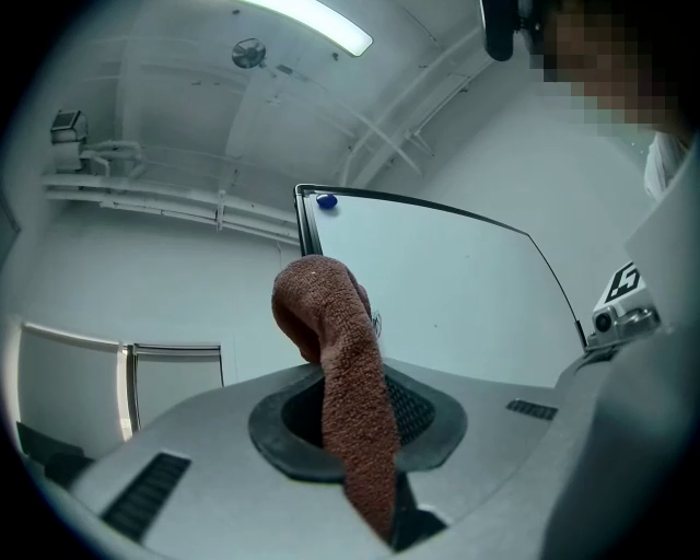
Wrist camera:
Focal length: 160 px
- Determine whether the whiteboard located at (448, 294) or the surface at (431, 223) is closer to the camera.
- the whiteboard located at (448, 294)
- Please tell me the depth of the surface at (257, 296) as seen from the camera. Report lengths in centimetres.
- 140.1 centimetres.
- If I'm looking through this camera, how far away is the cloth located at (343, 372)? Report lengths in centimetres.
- Around 6.4 centimetres.
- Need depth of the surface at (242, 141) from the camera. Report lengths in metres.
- Around 1.217 metres.
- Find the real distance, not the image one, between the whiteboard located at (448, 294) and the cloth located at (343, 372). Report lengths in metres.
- Best guess: 0.189 metres.
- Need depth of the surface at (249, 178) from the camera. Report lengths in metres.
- 1.614 metres from the camera.
